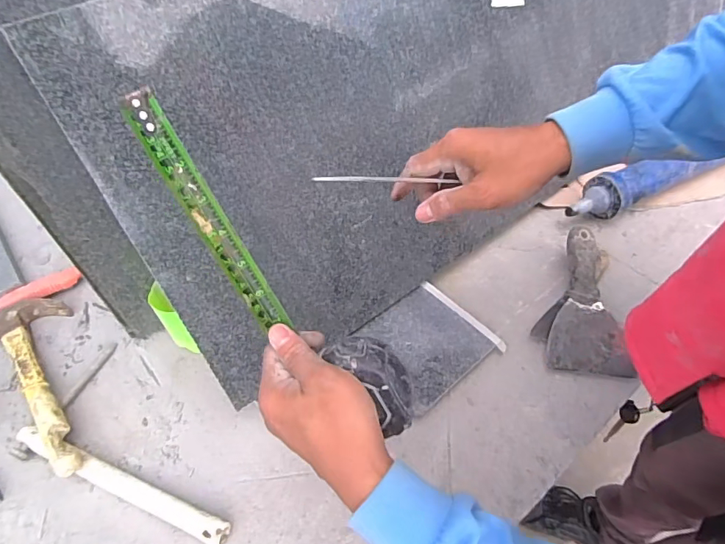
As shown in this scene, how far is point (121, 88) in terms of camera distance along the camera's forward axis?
33.7cm

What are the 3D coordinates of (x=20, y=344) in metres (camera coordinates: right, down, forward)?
(-0.417, 0.089, 0.535)

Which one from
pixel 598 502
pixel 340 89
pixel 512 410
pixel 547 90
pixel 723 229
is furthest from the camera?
pixel 598 502

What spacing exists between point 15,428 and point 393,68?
574 mm

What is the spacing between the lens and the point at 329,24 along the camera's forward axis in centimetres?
41.9

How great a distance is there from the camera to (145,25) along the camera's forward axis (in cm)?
33.7

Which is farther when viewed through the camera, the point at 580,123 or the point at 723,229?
the point at 580,123

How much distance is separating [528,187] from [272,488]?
37.0cm

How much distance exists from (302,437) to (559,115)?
0.319 metres

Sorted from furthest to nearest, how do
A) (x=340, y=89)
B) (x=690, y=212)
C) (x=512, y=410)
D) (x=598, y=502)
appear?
(x=598, y=502)
(x=690, y=212)
(x=512, y=410)
(x=340, y=89)

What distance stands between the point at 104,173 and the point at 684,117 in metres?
0.440

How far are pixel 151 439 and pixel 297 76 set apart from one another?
1.322 ft

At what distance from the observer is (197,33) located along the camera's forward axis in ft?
1.172

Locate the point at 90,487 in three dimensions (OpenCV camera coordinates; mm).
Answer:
(-278, 221, 446)

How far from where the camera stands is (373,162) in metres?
0.483

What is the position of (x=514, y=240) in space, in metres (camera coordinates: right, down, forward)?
(0.215, -0.043, 0.648)

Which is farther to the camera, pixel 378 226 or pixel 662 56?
pixel 378 226

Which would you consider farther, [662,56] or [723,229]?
[662,56]

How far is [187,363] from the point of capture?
1.781ft

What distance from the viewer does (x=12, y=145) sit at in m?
0.345

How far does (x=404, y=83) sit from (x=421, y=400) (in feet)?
1.100

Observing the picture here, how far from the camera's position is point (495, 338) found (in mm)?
528

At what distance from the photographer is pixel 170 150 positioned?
287 mm
